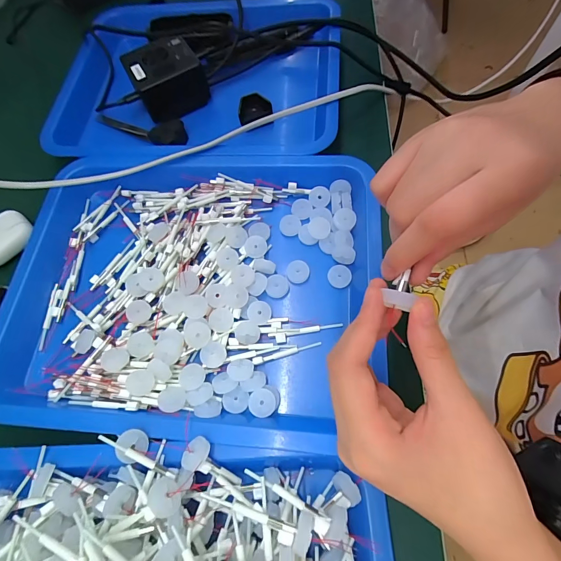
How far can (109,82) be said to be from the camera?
0.448 metres

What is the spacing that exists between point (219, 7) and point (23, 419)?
0.503 meters

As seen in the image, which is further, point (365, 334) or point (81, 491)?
point (81, 491)

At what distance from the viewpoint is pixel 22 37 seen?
1.492ft

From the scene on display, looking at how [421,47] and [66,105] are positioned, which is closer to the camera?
[66,105]

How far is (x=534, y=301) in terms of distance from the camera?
13.35 inches

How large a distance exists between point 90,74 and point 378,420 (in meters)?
0.515

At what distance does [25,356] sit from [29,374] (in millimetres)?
19

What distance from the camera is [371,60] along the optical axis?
44.3 cm

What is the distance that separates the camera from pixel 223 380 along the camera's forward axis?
26.9 centimetres

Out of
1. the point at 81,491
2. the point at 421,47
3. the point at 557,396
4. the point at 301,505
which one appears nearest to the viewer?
the point at 301,505

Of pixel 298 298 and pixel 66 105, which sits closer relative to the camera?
pixel 298 298

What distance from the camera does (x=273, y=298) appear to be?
1.001ft

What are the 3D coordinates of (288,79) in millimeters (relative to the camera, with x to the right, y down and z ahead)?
(11, -280, 470)

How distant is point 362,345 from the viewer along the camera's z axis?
6.32 inches

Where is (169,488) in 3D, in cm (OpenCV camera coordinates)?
(-6.9, 12.9, 20.8)

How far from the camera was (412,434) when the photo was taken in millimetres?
152

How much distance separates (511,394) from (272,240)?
0.948 feet

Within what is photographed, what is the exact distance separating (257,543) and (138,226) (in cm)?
28.8

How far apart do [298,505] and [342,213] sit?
235 mm

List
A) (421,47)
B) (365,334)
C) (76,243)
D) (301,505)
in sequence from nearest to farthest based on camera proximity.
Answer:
(365,334), (301,505), (76,243), (421,47)

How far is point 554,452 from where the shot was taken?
0.207 meters

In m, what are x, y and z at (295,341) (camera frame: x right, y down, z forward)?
(0.013, 0.053, 0.289)
